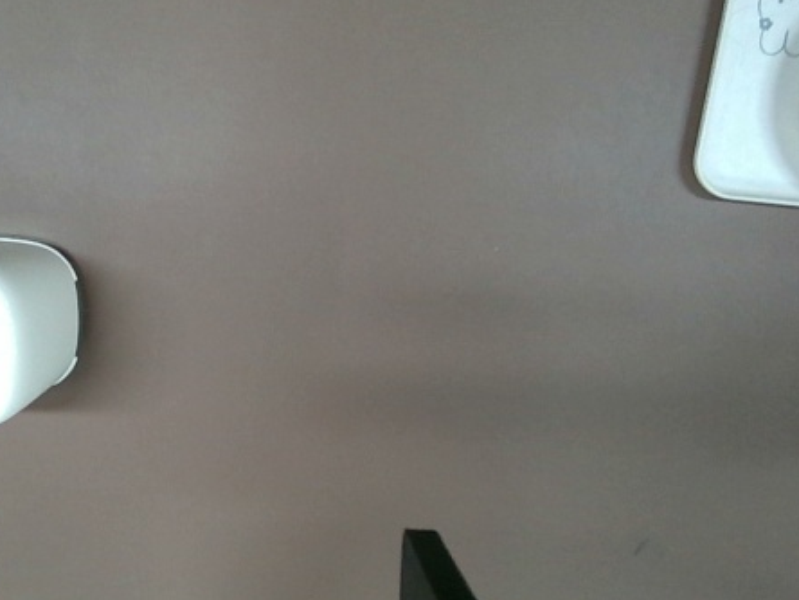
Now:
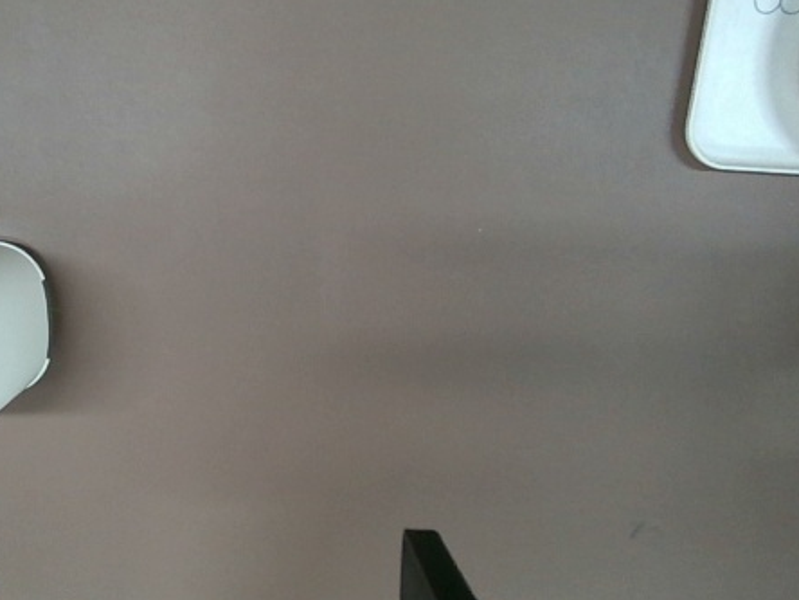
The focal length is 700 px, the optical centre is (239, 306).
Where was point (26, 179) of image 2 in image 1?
[63, 183]
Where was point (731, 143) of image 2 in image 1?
[737, 175]
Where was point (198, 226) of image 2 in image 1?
[227, 234]
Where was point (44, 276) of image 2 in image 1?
[76, 277]
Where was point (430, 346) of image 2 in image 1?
[446, 359]
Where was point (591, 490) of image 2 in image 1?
[597, 506]
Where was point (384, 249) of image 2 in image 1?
[404, 264]
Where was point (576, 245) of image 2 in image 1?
[588, 267]
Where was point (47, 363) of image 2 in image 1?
[75, 360]
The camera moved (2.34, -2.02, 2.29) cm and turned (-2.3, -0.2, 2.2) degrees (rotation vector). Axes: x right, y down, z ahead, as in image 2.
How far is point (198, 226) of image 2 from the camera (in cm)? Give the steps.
Same point in image 1: (227, 234)
Lens distortion: small
With the camera's turn undone = (227, 234) rotated by (2.3, 0.2, -2.2) degrees = (226, 206)
Shift in x = 226 - 198 = 28 px
Pixels from centre = 226 - 239 = -13 px
Depth = (focal length * move right - pixels from centre * move ahead) / shift = (700 * 2.34 - (-13) * 2.29) / 28 = (1638 - (-29.77)) / 28 = 1667.77 / 28 = 59.6 cm
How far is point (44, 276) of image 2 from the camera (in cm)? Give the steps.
Same point in image 1: (76, 277)
Lens distortion: small
With the camera's turn undone = (76, 277) rotated by (2.3, 0.2, -2.2) degrees = (77, 255)
Shift in x = 77 - 44 = 33 px
Pixels from centre = 77 - 239 = -162 px
Depth = (focal length * move right - pixels from centre * move ahead) / shift = (700 * 2.34 - (-162) * 2.29) / 33 = (1638 - (-370.98)) / 33 = 2008.98 / 33 = 60.9 cm
